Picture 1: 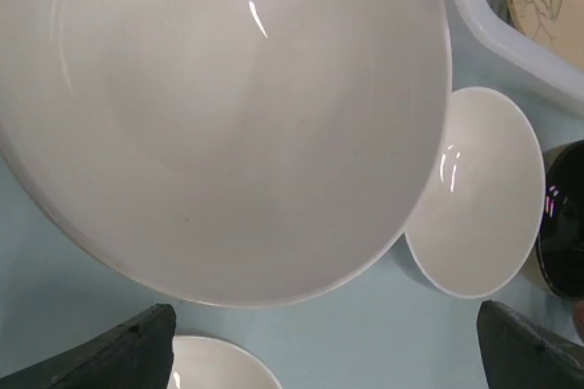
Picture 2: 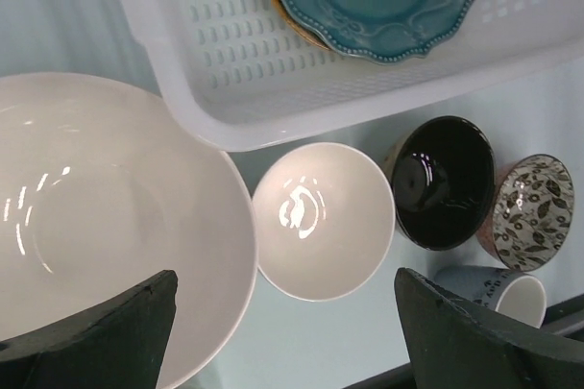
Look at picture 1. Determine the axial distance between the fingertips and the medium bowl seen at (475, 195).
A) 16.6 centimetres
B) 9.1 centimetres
A)
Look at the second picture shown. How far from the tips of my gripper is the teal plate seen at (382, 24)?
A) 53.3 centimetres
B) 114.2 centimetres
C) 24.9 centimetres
C)
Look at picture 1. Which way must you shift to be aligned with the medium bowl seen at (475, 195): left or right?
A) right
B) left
A)
